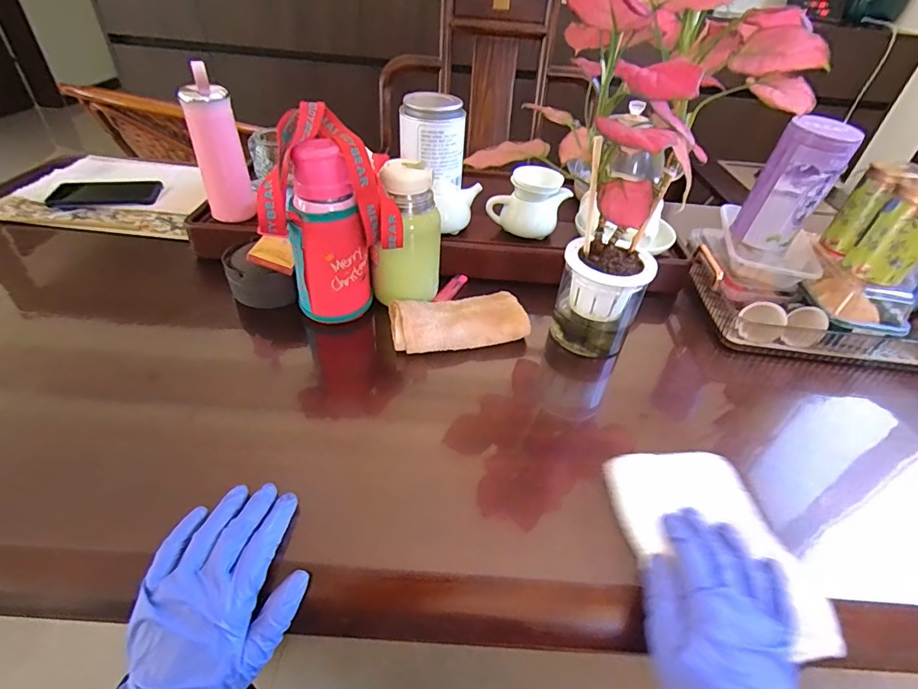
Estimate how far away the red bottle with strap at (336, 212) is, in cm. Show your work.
Endpoints: (320, 101), (320, 323)
Actual span ≈ 27.5 cm
Apparent span = 323 − 101 = 222 px
Focal length ≈ 460 px
Distance from the camera = focal length × actual span / apparent span = 460 × 27.5 / 222 = 57.0 cm
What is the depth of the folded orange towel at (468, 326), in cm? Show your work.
Endpoints: (391, 330), (529, 317)
Actual span ≈ 17.9 cm
Apparent span = √((529 − 391)² + (330 − 317)²) = 139 px
Distance from the camera = focal length × actual span / apparent span = 460 × 17.9 / 139 = 59.2 cm
